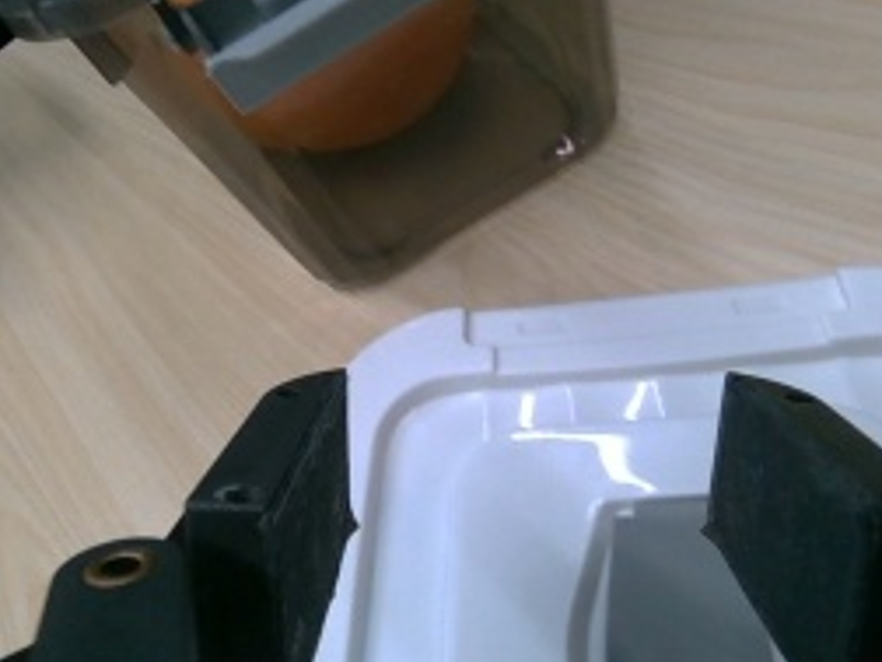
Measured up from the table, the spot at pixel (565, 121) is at 19 millimetres.
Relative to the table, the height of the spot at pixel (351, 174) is 49 millimetres.
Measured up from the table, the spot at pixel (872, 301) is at 21 millimetres.
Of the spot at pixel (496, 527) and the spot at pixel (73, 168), the spot at pixel (73, 168) is lower.
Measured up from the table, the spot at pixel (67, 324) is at 0 millimetres.
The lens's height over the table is 180 millimetres.
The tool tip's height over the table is 87 millimetres.
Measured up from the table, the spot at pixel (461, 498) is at 31 millimetres.
